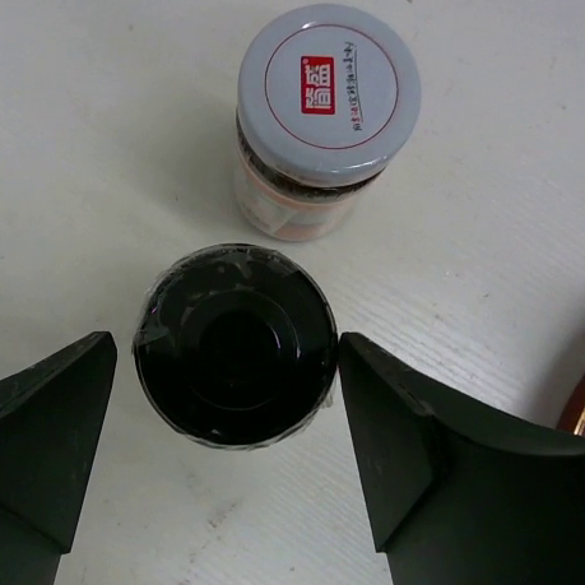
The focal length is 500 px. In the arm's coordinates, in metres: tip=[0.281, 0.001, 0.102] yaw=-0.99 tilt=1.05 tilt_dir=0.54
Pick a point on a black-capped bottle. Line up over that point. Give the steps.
Black-capped bottle: at (236, 346)
Spot straight below the gripper: (224, 344)
Error right in the picture ≈ 0.003 m
Error up in the picture ≈ -0.002 m
Picture right, in the arm's axes = (cos(yaw), sin(yaw)) = (cos(-0.99), sin(-0.99)) = (0.549, -0.836)
Picture up, in the arm's axes = (-sin(yaw), cos(yaw)) = (0.836, 0.549)
Move = error right × picture right + error up × picture up = 0.003 × (0.549, -0.836) + (-0.002) × (0.836, 0.549) = (0.000, -0.004) m
New position = tip + move = (0.281, 0.001) + (0.000, -0.004) = (0.281, -0.003) m
Distance to move = √(0.000² + (-0.004)²) = 0.004 m
Already lined up (within 0.02 m)? 0.004 < 0.02, so yes
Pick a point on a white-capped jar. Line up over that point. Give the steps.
White-capped jar: at (325, 97)
Spot straight below the gripper: (224, 344)
Error right in the picture ≈ 0.032 m
Error up in the picture ≈ 0.080 m
Picture right, in the arm's axes = (cos(yaw), sin(yaw)) = (cos(-0.99), sin(-0.99)) = (0.549, -0.836)
Picture up, in the arm's axes = (-sin(yaw), cos(yaw)) = (0.836, 0.549)
Move = error right × picture right + error up × picture up = 0.032 × (0.549, -0.836) + 0.080 × (0.836, 0.549) = (0.084, 0.017) m
New position = tip + move = (0.281, 0.001) + (0.084, 0.017) = (0.365, 0.018) m
Distance to move = √(0.084² + 0.017²) = 0.086 m
Already lined up (within 0.02 m)? 0.086 ≥ 0.02, so no
